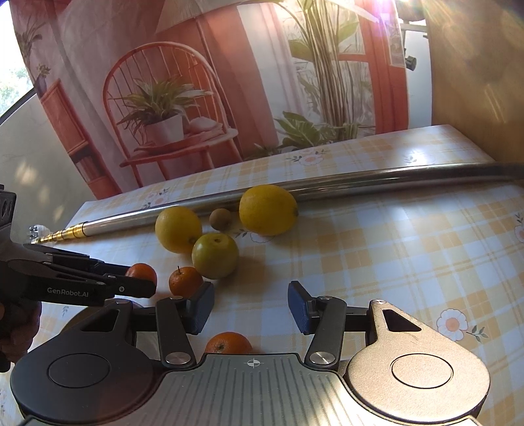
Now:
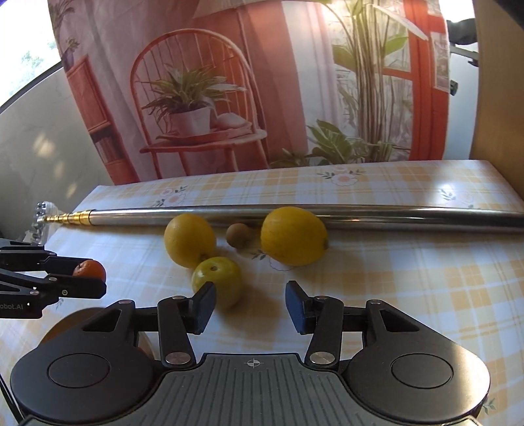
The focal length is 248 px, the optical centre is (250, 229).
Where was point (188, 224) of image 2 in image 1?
[176, 214]
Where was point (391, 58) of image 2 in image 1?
[345, 44]
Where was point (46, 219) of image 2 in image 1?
[40, 240]
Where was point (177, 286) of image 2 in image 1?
[172, 272]
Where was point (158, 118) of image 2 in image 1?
[134, 131]
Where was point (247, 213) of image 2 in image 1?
[226, 199]
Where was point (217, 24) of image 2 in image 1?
[179, 35]
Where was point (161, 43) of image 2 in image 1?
[129, 59]
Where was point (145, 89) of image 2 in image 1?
[118, 105]
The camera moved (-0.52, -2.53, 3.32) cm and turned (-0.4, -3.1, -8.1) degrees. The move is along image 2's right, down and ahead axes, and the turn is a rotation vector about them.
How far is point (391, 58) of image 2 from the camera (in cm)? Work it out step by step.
Match in image 1: (345, 44)
Lens distortion: too large to triangulate
Depth ≈ 38.5 cm
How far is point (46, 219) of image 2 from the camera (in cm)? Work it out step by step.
Match in image 1: (40, 240)
Lens distortion: too large to triangulate
Depth ≈ 47.2 cm
